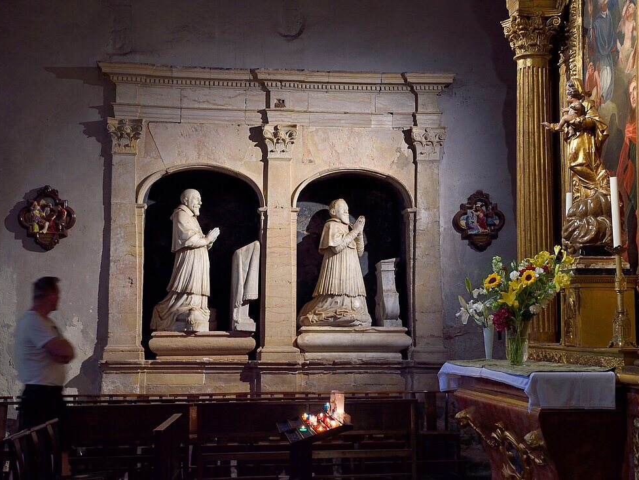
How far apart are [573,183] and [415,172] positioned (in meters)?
3.95

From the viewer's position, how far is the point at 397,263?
10.2 m

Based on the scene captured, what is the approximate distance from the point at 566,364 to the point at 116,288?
5.99 metres

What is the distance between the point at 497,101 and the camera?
33.5ft

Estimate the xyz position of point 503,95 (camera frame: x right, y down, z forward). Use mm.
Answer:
(2335, -1836, 10223)

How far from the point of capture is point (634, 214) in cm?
560

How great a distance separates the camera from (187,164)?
9.75m

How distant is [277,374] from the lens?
31.1ft

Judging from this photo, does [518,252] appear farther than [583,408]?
Yes

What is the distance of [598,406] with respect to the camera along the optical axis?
429 centimetres

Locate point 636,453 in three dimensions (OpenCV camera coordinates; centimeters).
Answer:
(169, 114, 427)

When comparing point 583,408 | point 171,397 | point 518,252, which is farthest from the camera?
point 171,397

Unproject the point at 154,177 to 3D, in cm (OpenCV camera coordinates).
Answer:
(-198, -75, 971)

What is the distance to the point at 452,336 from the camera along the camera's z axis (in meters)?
9.85

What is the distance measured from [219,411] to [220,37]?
16.9ft

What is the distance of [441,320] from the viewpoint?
9.81 metres

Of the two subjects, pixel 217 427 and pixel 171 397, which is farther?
pixel 171 397

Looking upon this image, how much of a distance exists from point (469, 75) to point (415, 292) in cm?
287

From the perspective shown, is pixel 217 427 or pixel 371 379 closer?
pixel 217 427

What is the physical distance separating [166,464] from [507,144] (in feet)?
23.0

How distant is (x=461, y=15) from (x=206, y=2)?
3.25 m

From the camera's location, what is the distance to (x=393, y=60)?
10221mm

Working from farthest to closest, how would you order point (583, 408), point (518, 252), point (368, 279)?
point (368, 279)
point (518, 252)
point (583, 408)
